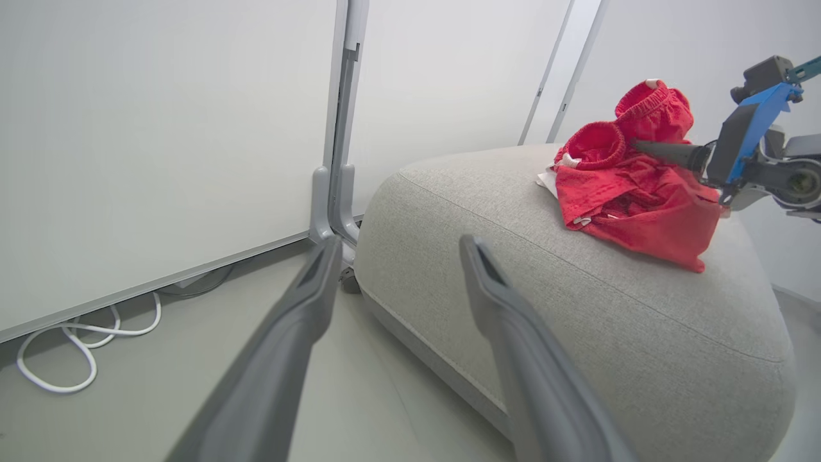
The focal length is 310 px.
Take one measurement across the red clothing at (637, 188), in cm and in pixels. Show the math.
True size ≈ 18.5 cm
Opposite edges: (619, 243), (672, 89)
Apparent size = √((672 - 619)² + (243 - 89)²) = 163 px
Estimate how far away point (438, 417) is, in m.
0.504
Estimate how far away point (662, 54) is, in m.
1.079
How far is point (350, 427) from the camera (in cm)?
46.5
